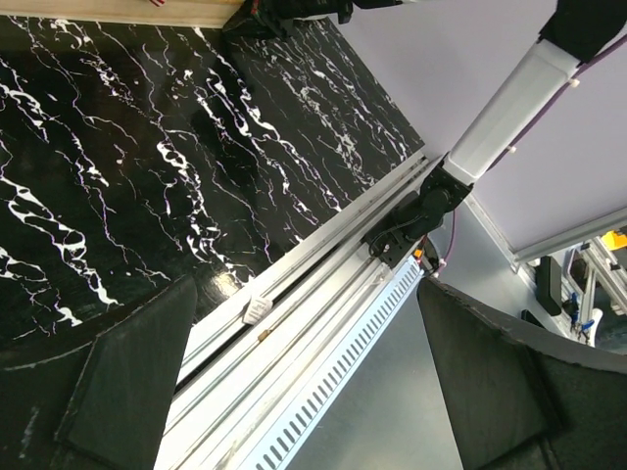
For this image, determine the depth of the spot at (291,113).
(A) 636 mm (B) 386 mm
A
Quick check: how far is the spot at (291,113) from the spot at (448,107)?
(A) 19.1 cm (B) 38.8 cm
B
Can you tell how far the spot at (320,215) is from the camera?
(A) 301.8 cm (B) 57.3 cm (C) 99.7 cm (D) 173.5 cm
B
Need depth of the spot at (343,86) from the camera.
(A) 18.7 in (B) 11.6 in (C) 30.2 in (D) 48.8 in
C
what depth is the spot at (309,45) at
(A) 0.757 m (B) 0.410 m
A
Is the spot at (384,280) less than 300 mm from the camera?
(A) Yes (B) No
B
